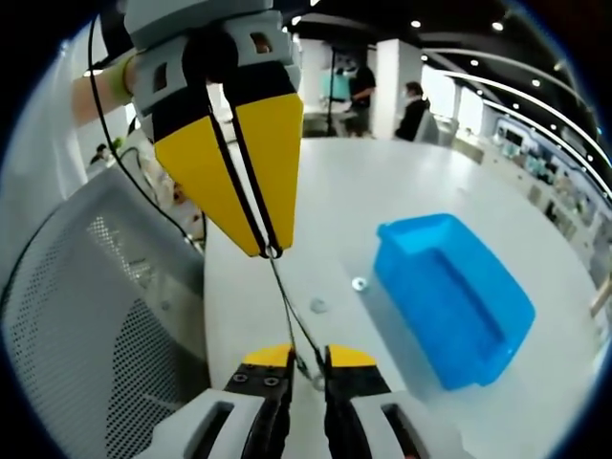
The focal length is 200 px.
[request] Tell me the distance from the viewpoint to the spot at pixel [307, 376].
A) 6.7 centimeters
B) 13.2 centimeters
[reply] B
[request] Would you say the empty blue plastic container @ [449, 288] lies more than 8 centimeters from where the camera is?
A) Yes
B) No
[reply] A
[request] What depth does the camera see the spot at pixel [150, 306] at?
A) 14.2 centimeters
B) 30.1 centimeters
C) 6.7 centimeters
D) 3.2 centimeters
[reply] A
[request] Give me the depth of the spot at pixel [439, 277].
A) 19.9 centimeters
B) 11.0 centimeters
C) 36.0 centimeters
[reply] A
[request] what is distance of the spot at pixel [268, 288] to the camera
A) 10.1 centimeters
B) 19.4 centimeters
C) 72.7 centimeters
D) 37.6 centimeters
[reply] B
